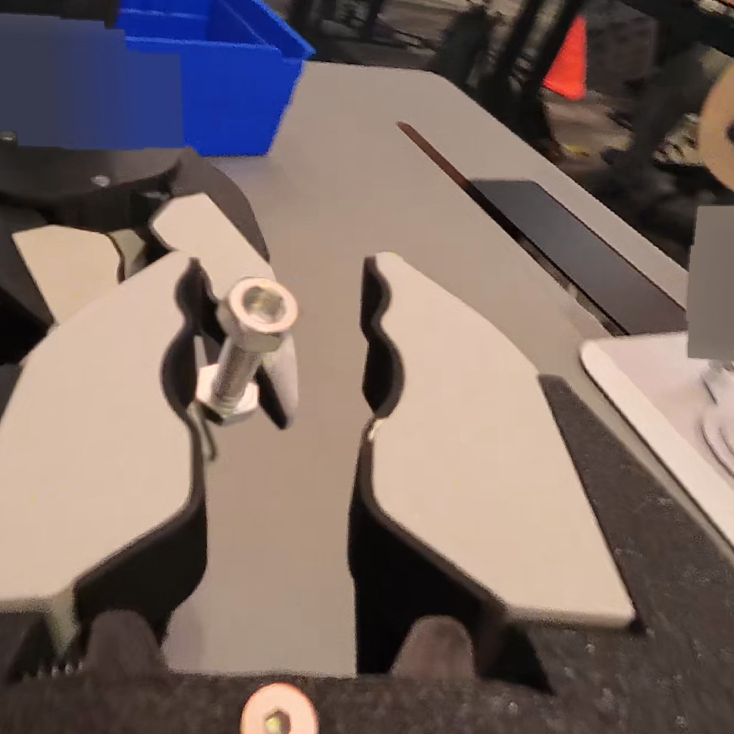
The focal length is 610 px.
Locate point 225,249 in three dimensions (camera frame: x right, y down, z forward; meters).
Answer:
(-0.048, -0.040, 0.193)

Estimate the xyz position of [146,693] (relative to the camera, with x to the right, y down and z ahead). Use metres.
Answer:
(-0.019, 0.027, 0.052)

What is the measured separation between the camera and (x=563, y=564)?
0.073 meters

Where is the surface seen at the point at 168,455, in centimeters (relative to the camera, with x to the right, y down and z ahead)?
(-2.6, 1.1, 7.7)

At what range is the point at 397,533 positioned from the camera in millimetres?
73

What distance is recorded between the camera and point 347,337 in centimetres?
40.8

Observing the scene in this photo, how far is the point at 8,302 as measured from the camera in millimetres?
160

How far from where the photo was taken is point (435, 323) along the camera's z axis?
0.106 metres

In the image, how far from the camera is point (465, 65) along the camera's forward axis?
261.0 cm

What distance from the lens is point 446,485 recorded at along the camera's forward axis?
0.079m

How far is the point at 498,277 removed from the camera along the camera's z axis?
52.3cm

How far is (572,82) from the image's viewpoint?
145.10 inches
